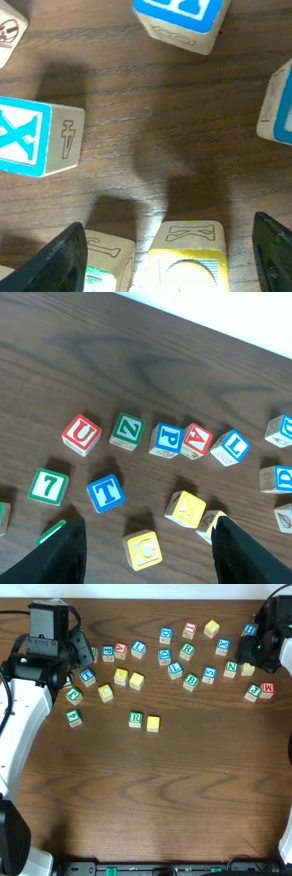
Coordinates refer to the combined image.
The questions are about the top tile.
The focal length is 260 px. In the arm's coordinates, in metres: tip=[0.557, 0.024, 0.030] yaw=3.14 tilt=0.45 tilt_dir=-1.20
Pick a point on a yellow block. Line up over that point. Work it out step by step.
Yellow block: at (183, 259)
Going straight down, the gripper lands at: (170, 221)
Offset right in the image ≈ 0.007 m
Offset up in the image ≈ -0.009 m
Image right, in the arm's axes = (cos(yaw), sin(yaw)) = (cos(3.14), sin(3.14)) = (-1.000, 0.002)
Image up, in the arm's axes = (-sin(yaw), cos(yaw)) = (-0.002, -1.000)
Move = offset right * image right + offset up * image up = 0.007 * (-1.000, 0.002) + (-0.009) * (-0.002, -1.000) = (-0.007, 0.009) m
Goal = tip + move = (0.557, 0.024) + (-0.007, 0.009) = (0.550, 0.033) m
Distance to move = sqrt((-0.007)^2 + 0.009^2) = 0.011 m
Lined up already (within 0.02 m)? 0.011 < 0.02, so yes
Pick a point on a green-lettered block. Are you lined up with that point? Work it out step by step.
Green-lettered block: at (103, 263)
Going straight down, the gripper lands at: (170, 221)
Offset right in the image ≈ -0.027 m
Offset up in the image ≈ -0.015 m
Image right, in the arm's axes = (cos(yaw), sin(yaw)) = (cos(3.14), sin(3.14)) = (-1.000, 0.002)
Image up, in the arm's axes = (-sin(yaw), cos(yaw)) = (-0.002, -1.000)
Move = offset right * image right + offset up * image up = -0.027 * (-1.000, 0.002) + (-0.015) * (-0.002, -1.000) = (0.027, 0.015) m
Goal = tip + move = (0.557, 0.024) + (0.027, 0.015) = (0.584, 0.039) m
Distance to move = sqrt(0.027^2 + 0.015^2) = 0.031 m
Lined up (within 0.02 m)? 0.031 >= 0.02, so no
